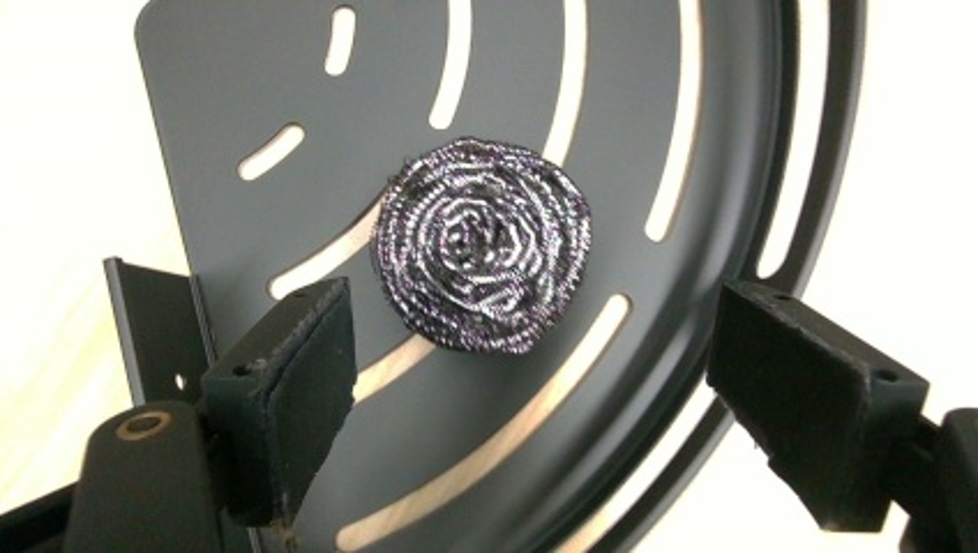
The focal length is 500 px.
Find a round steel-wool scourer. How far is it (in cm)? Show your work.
Location: (480, 243)
Edges: (454, 349), (505, 143)
Size in the image = √((505 - 454)² + (349 - 143)²) = 212 px
Physical size ≈ 5.4 cm
Distance from the camera = focal length · physical size / size in the image = 500 · 5.4 / 212 = 12.7 cm
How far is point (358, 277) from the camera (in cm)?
16.3
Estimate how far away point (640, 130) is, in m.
0.17
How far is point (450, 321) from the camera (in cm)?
12.4
